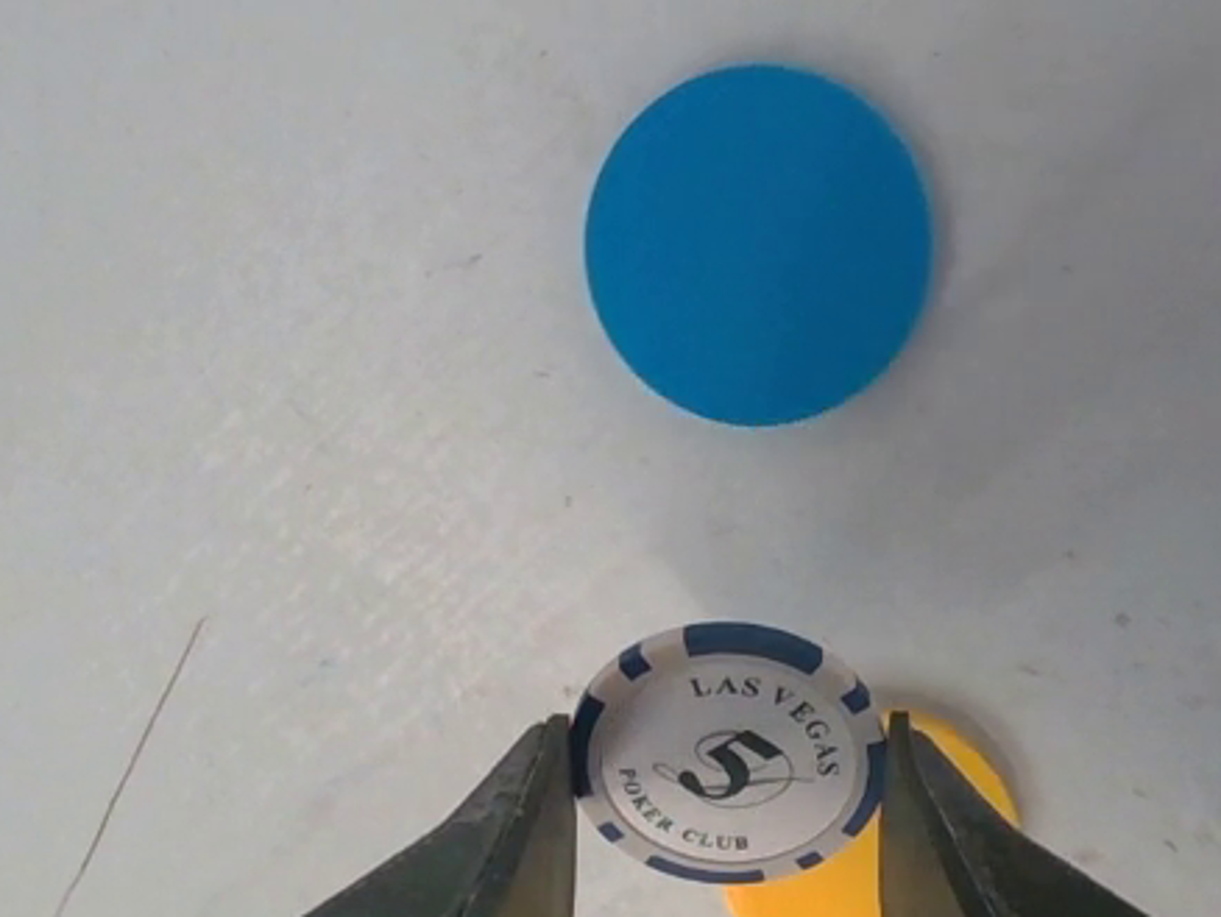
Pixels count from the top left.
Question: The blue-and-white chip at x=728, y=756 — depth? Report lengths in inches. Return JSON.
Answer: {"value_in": 5.8}

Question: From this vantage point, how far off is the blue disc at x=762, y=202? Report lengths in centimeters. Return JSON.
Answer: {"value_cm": 17.3}

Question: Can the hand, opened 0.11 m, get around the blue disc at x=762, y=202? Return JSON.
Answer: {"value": true}

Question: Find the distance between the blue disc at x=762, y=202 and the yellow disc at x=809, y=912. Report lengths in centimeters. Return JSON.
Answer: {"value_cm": 11.4}

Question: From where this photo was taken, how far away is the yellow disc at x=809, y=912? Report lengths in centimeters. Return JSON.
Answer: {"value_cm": 20.3}

